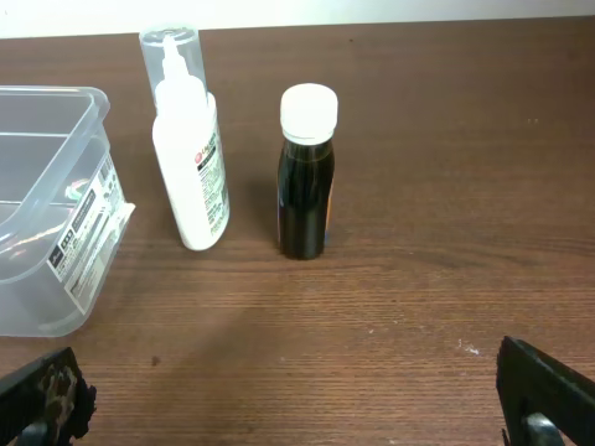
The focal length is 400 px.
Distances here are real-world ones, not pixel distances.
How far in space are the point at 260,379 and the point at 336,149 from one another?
219 mm

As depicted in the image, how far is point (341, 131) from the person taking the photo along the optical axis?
38.6cm

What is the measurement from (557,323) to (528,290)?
0.025 m

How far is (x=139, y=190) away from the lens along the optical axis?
0.327 meters

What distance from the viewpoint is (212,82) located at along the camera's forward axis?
451 millimetres

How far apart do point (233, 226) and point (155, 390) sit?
5.02 inches

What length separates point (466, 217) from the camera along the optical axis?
1.020 ft

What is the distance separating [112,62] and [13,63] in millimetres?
131

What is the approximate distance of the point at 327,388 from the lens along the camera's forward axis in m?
0.221

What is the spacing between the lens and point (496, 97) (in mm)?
431

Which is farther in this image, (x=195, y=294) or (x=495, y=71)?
(x=495, y=71)

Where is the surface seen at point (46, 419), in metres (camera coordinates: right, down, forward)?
(-0.049, 0.039, 0.075)

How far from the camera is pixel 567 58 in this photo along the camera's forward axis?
490 millimetres

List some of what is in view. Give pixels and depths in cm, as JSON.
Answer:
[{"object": "white cap", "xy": [309, 113], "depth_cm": 20.9}, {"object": "white spray bottle", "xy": [189, 141], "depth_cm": 21.7}]

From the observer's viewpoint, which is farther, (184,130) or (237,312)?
(237,312)

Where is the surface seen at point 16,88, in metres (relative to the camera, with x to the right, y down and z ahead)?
(-0.182, -0.087, 0.247)

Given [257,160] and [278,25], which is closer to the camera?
[257,160]

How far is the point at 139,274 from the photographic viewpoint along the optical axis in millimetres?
270
